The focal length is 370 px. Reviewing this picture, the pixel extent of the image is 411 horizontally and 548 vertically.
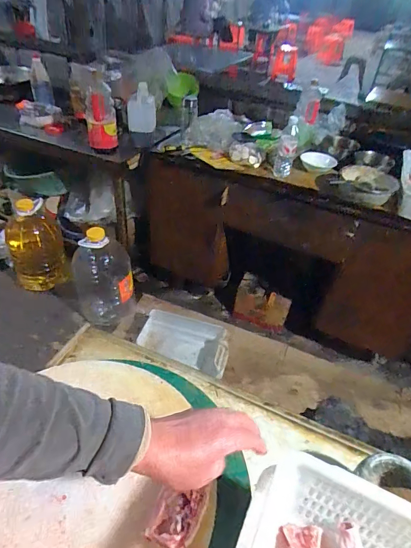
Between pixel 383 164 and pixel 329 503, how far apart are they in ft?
5.378

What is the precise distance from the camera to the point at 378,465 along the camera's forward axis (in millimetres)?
582

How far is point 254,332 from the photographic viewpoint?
6.672 feet

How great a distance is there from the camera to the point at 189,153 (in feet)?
5.672

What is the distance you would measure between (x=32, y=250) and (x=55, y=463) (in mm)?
1844

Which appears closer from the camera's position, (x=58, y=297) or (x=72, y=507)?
(x=72, y=507)

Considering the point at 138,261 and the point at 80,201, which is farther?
the point at 138,261

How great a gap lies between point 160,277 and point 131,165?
76.2 cm

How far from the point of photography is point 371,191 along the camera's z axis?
4.720 ft

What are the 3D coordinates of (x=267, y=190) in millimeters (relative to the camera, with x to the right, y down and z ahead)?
(292, -393, 1724)

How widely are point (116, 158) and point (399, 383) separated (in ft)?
6.027

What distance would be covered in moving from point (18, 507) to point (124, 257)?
136.9 centimetres

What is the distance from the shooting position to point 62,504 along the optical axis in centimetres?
52.4

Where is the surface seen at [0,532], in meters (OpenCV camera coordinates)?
(-0.274, 0.346, 0.489)

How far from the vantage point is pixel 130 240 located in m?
2.118

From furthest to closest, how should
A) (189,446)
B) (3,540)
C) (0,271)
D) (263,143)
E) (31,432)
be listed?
(0,271)
(263,143)
(3,540)
(189,446)
(31,432)

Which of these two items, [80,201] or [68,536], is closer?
[68,536]

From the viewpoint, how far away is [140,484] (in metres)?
0.538

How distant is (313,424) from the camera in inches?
29.42

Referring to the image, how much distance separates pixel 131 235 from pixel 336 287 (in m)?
1.152

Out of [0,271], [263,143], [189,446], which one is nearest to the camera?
[189,446]

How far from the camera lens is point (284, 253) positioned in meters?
1.871

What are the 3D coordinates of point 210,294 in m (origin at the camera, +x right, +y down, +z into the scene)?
(0.030, 0.121, 2.180)
